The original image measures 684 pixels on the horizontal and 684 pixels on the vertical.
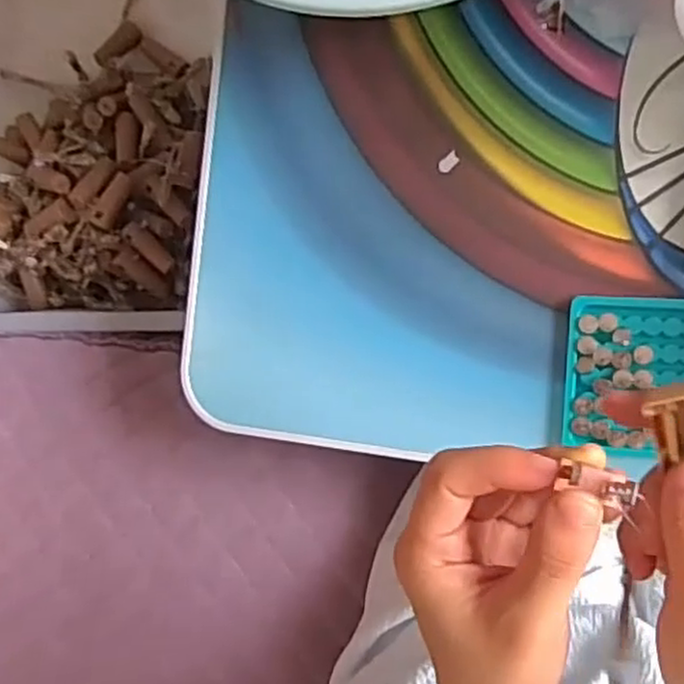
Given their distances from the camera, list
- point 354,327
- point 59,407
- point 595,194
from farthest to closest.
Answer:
point 59,407 → point 354,327 → point 595,194

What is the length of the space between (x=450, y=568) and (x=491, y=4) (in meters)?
0.373

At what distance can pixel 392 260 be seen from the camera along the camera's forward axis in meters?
0.492

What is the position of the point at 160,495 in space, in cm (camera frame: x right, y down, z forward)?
(-13.7, 12.1, 59.6)

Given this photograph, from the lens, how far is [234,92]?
52.4 centimetres

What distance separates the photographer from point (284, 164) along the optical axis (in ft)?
1.669

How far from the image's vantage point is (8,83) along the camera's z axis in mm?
780

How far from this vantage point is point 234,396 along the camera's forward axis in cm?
51.6

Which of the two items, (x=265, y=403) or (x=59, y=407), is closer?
(x=265, y=403)

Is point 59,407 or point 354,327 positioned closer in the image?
point 354,327

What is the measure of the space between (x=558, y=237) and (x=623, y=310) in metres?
0.062

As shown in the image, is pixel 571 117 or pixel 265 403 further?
pixel 265 403

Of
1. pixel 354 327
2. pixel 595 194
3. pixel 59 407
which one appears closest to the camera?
pixel 595 194

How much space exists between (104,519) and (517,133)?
41.9 centimetres

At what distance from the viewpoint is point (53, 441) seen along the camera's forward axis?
62.3cm

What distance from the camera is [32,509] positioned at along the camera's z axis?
2.014 feet

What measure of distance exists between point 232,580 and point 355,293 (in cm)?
24.2

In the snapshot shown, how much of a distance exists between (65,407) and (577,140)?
1.451 feet

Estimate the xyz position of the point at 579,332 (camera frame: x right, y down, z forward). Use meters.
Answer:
(0.145, -0.005, 0.442)

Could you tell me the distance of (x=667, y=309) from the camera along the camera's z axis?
0.432 meters

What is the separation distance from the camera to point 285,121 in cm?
51.2

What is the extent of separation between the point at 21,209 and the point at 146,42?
0.196 m

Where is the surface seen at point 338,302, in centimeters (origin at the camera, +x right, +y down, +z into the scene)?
(0.1, -2.4, 50.1)
